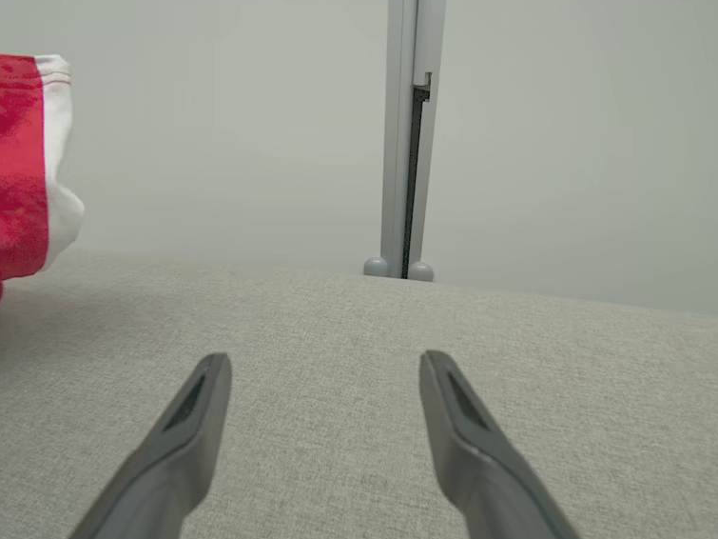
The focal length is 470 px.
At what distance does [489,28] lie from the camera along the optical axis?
23.86 inches

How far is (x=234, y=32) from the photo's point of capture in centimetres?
66.7

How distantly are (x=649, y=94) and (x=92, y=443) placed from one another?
0.670 m

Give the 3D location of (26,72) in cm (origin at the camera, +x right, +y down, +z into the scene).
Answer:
(-17.2, -10.2, 23.8)

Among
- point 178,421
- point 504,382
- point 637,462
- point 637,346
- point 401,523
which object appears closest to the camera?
point 178,421

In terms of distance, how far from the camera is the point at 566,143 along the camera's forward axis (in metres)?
0.636

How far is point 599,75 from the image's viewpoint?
600 millimetres

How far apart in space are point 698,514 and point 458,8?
0.582 metres

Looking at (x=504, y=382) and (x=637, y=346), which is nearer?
(x=504, y=382)

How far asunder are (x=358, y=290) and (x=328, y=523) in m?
0.222

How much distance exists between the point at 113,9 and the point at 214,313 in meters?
0.597

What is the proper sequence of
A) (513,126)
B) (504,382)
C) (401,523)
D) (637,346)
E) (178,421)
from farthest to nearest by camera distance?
(513,126), (637,346), (504,382), (401,523), (178,421)

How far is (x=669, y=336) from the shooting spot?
13.05 inches

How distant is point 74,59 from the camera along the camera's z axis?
2.386 ft

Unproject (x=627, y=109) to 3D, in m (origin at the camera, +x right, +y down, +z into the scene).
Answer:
(0.319, -0.189, 0.607)

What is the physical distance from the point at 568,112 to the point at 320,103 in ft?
1.048

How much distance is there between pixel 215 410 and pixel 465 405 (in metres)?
0.048

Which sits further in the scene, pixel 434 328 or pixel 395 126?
pixel 395 126

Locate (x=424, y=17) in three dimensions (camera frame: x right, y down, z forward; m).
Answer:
(0.078, -0.306, 0.618)

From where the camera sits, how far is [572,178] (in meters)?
0.650

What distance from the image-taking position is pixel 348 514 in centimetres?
18.0

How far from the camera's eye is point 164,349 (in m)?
0.282

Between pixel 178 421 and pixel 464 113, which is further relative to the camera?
pixel 464 113
